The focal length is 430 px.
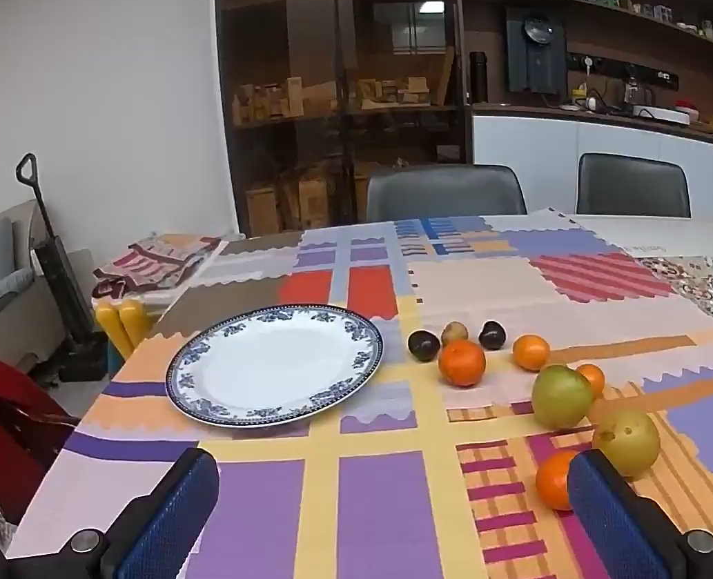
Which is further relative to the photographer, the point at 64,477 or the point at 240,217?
the point at 240,217

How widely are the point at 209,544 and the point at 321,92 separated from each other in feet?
4.82

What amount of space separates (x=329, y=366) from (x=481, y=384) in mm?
142

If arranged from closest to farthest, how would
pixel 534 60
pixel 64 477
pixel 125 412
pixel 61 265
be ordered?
pixel 64 477, pixel 125 412, pixel 534 60, pixel 61 265

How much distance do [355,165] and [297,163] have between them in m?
0.23

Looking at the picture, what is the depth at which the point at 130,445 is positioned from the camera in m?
0.32

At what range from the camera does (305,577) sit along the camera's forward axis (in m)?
0.20

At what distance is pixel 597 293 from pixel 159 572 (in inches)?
22.29

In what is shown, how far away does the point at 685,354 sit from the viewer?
0.35 m

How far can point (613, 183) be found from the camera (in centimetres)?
99.9

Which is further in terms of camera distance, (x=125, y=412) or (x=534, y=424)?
(x=125, y=412)

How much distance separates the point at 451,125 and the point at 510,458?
1403 millimetres

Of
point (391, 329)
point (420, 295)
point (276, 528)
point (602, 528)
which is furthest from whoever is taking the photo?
point (420, 295)

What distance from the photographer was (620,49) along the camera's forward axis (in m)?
1.49

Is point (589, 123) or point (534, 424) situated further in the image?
point (589, 123)

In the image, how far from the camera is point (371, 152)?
1.50 metres

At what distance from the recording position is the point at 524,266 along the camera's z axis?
1.969ft

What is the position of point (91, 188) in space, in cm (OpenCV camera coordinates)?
(-127.3, -51.2, 171.3)

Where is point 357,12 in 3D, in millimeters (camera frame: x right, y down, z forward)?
(-17, -996, 1290)

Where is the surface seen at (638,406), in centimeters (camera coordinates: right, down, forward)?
(24.0, 9.6, 29.4)

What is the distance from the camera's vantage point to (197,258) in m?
1.53

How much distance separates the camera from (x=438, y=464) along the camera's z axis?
0.28m

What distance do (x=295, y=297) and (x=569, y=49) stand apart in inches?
69.87
